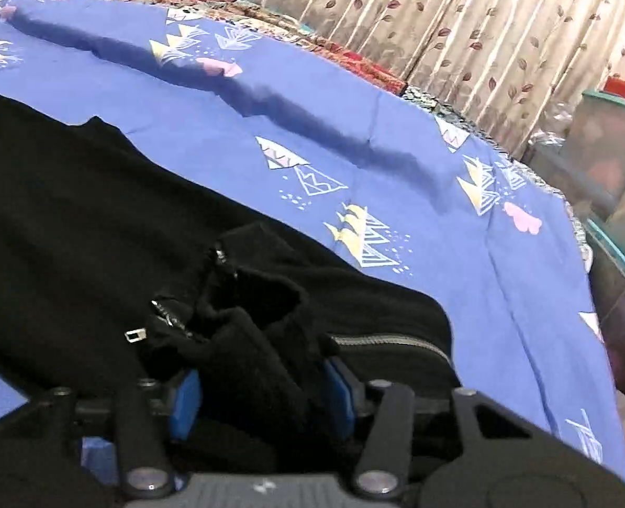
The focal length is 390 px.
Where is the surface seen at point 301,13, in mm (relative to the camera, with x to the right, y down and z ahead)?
(-14, -864, 1212)

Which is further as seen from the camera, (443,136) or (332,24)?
(332,24)

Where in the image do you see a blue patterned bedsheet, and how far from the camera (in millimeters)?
(218, 111), 567 millimeters

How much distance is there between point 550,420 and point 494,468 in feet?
1.048

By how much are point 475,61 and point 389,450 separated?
4.611ft

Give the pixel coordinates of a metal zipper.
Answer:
(386, 341)

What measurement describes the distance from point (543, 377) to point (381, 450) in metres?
0.370

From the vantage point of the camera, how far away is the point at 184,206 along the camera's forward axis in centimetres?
22.6

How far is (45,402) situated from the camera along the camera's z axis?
6.9 centimetres

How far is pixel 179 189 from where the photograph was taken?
22.8 centimetres

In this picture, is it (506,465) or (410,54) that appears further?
(410,54)

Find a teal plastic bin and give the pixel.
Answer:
(611, 146)

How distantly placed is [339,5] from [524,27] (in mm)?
652

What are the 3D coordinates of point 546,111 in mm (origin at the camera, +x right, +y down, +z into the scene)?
(839, -504, 1131)

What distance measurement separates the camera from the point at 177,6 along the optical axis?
758 millimetres

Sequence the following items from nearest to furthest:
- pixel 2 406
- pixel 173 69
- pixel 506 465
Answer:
1. pixel 506 465
2. pixel 2 406
3. pixel 173 69

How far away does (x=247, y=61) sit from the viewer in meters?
0.618

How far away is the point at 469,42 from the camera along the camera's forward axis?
3.679ft

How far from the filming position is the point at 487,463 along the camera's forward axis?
57 mm

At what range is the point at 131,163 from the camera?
0.237m

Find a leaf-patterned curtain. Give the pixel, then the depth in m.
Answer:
(454, 6), 1.069 m
